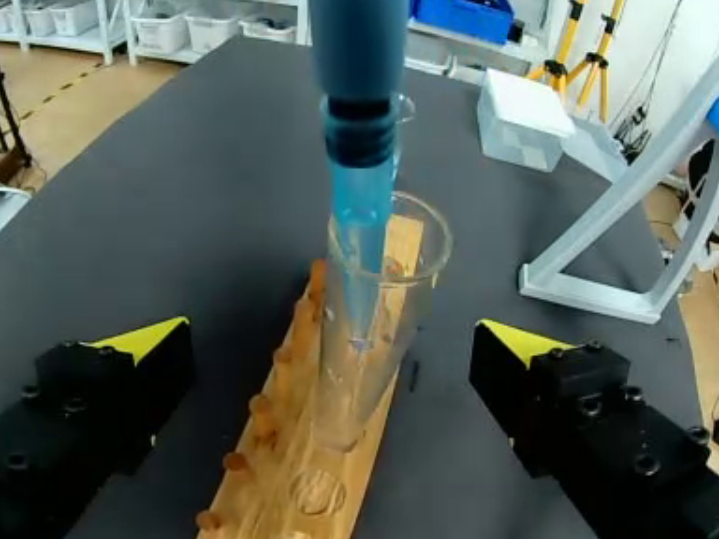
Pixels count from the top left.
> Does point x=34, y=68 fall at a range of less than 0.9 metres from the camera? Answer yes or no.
No.
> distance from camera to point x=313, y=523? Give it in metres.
I'd estimate 0.19 metres.
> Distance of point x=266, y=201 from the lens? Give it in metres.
That's 0.35 metres.
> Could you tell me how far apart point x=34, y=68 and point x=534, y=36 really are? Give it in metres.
About 3.29 metres apart.
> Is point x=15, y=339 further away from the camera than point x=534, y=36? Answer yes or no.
No.
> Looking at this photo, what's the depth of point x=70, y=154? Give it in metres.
Somewhere near 1.38 metres.
